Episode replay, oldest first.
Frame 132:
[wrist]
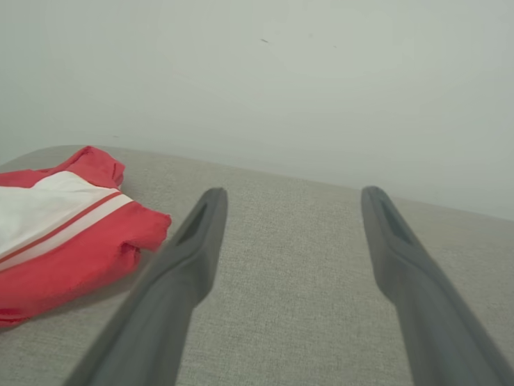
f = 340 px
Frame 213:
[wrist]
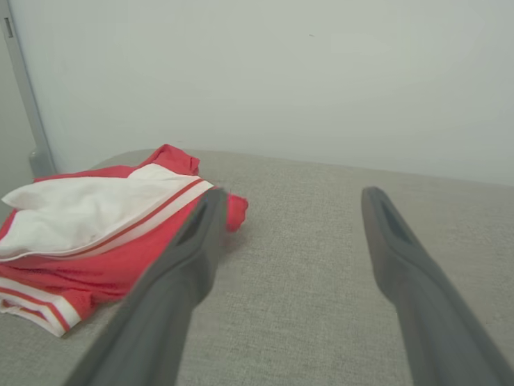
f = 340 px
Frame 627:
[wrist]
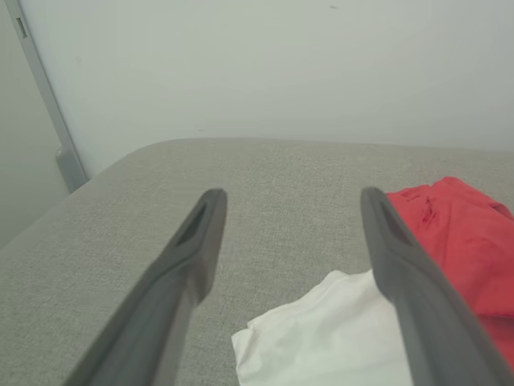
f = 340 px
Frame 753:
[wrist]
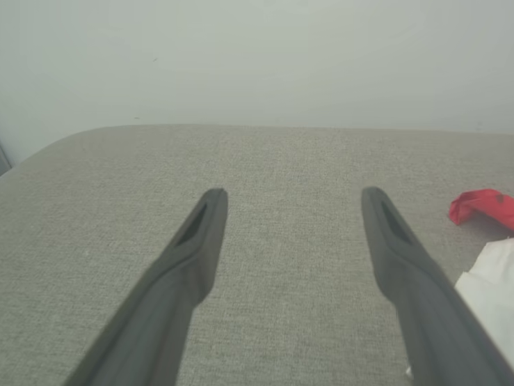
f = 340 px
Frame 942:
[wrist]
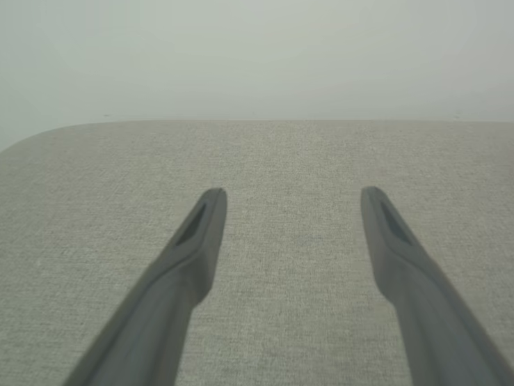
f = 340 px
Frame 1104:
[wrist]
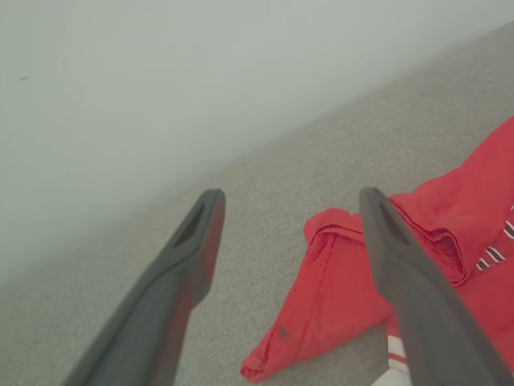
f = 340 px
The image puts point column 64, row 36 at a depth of 0.449 m.
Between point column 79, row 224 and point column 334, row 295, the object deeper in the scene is point column 79, row 224.
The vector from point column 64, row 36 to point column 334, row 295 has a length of 0.451 m.
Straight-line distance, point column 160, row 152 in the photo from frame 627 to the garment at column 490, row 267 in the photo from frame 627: 0.437 m.
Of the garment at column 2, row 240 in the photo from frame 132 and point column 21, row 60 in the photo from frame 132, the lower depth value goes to the garment at column 2, row 240 in the photo from frame 132.
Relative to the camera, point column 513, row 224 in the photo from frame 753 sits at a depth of 0.229 m.
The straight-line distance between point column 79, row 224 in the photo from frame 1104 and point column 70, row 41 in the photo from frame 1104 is 0.294 m.
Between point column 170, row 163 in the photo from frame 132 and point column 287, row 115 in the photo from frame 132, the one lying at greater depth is point column 287, row 115 in the photo from frame 132.
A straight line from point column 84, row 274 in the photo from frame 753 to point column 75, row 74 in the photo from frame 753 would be 0.549 m long.
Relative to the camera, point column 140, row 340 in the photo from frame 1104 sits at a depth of 0.067 m.
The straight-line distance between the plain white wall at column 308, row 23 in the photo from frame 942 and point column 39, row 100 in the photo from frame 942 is 0.532 m.
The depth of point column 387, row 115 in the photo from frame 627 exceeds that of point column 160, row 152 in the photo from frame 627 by 0.081 m.
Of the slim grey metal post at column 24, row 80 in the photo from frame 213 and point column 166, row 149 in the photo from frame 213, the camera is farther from the slim grey metal post at column 24, row 80 in the photo from frame 213.
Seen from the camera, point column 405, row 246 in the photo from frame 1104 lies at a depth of 0.079 m.
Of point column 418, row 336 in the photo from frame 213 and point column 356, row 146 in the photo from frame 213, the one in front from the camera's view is point column 418, row 336 in the photo from frame 213.
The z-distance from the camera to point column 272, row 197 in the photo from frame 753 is 0.319 m.
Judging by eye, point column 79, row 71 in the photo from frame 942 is 0.640 m from the camera.
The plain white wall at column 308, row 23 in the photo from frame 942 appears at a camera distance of 0.521 m.
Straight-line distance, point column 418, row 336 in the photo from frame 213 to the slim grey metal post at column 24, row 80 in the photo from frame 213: 0.940 m.
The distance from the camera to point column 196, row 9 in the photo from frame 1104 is 0.480 m.
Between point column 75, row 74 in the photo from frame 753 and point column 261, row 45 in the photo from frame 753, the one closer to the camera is point column 261, row 45 in the photo from frame 753.
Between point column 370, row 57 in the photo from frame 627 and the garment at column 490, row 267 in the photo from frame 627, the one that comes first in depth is the garment at column 490, row 267 in the photo from frame 627.
